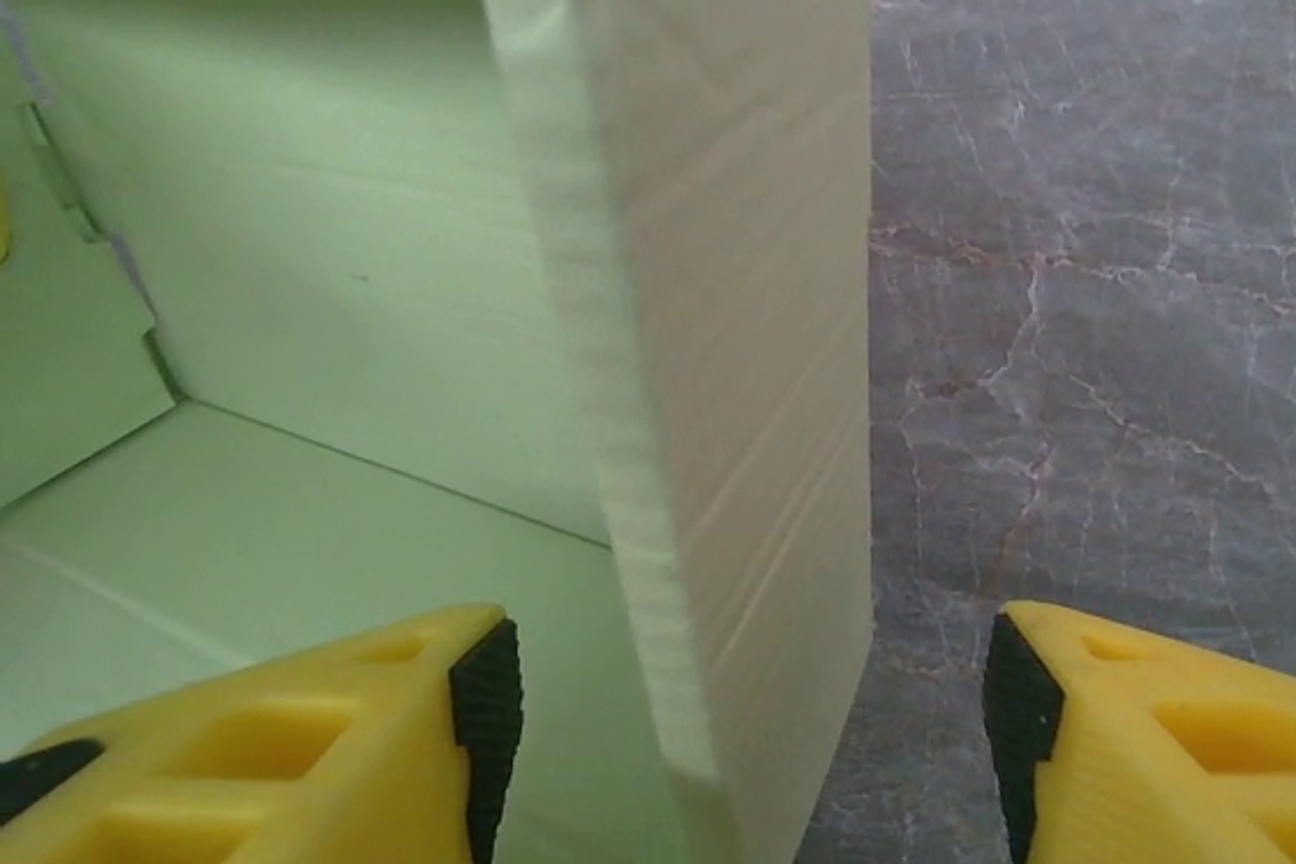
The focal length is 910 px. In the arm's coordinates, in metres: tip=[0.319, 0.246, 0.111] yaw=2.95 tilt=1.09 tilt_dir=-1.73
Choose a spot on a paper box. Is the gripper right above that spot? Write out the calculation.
Paper box: at (433, 167)
Going straight down, the gripper lands at: (752, 644)
Offset right in the picture ~ -0.041 m
Offset up in the picture ~ 0.058 m
Picture right, in the arm's axes = (cos(yaw), sin(yaw)) = (cos(2.95), sin(2.95)) = (-0.982, 0.190)
Picture up, in the arm's axes = (-sin(yaw), cos(yaw)) = (-0.190, -0.982)
Move = offset right * picture right + offset up * picture up = -0.041 * (-0.982, 0.190) + 0.058 * (-0.190, -0.982) = (0.029, -0.065) m
New position = tip + move = (0.319, 0.246) + (0.029, -0.065) = (0.348, 0.181) m
Length of the move = sqrt(0.029**2 + (-0.065)**2) = 0.071 m
Lined up (within 0.02 m)? 0.071 >= 0.02, so no
